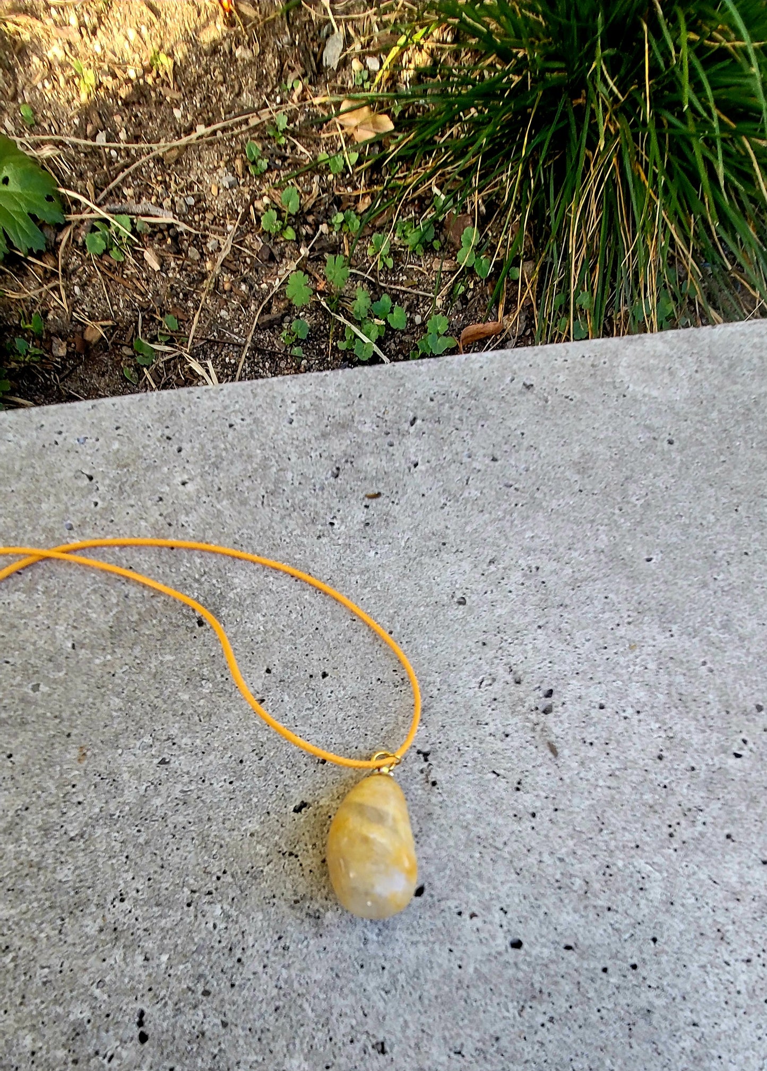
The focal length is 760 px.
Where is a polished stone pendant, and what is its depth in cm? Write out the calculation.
Position in the image: (373, 850)
Edge pixels: (373, 773), (373, 918)
Apparent size = 918 - 773 = 145 px
Real size ≈ 2.9 cm
Depth = focal length * real size / apparent size = 760 * 2.9 / 145 = 15.2 cm
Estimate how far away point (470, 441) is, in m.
0.19
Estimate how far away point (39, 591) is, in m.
0.18
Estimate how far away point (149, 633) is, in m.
0.17
